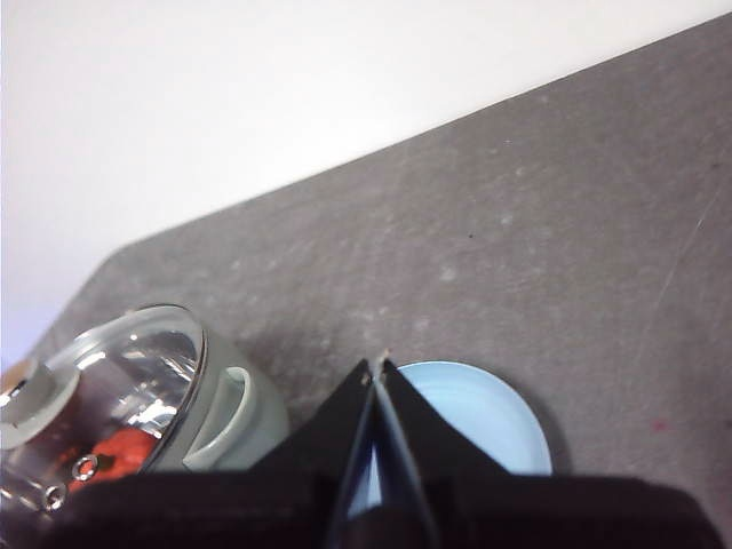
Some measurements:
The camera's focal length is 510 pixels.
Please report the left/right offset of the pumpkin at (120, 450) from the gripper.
Best guess: 190 mm left.
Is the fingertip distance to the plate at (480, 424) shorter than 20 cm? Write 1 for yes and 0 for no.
0
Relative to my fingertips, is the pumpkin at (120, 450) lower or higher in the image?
The pumpkin at (120, 450) is lower in the image.
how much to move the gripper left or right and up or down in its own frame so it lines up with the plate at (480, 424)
It's 78 mm right and 169 mm down.
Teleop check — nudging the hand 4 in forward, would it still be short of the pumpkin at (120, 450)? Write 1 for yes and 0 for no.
1
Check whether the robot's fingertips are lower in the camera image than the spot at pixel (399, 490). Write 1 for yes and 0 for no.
0.
